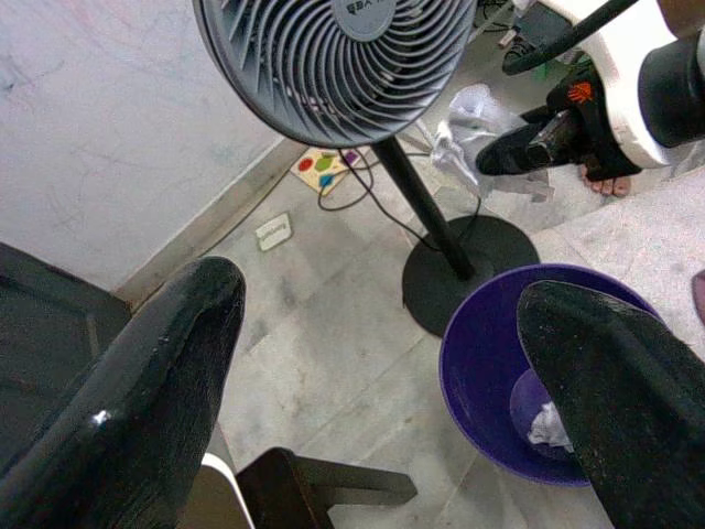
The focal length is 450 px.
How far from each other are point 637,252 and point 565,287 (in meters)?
0.859

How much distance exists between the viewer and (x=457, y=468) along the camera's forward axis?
0.786 m

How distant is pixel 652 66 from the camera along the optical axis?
19.8cm

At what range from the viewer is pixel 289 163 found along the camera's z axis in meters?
1.322

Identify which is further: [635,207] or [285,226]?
[285,226]

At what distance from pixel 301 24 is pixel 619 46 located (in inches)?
9.69

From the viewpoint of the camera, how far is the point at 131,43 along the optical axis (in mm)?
988

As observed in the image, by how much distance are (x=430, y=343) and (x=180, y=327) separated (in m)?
0.864

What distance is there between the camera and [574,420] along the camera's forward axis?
8.3 centimetres

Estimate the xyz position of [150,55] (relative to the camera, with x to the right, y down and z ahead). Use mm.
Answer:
(-470, -477, 1018)

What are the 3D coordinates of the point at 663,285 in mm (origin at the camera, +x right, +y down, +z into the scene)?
(533, 37, 773)

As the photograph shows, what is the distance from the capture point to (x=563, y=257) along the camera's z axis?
86.6 cm

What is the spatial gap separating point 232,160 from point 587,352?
1.274m

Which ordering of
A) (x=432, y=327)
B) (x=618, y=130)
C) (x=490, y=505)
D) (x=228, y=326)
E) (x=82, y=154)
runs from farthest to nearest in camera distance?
(x=82, y=154)
(x=432, y=327)
(x=490, y=505)
(x=618, y=130)
(x=228, y=326)

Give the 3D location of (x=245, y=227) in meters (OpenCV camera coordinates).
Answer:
(-0.319, -0.106, 1.290)

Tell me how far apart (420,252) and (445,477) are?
1.449 ft

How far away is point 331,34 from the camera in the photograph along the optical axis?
0.370 metres

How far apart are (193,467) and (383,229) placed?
100.3 cm

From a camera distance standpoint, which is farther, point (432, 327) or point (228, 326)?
point (432, 327)

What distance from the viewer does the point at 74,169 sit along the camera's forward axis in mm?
1075

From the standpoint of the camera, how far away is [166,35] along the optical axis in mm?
1011

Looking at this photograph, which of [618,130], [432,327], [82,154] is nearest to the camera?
[618,130]
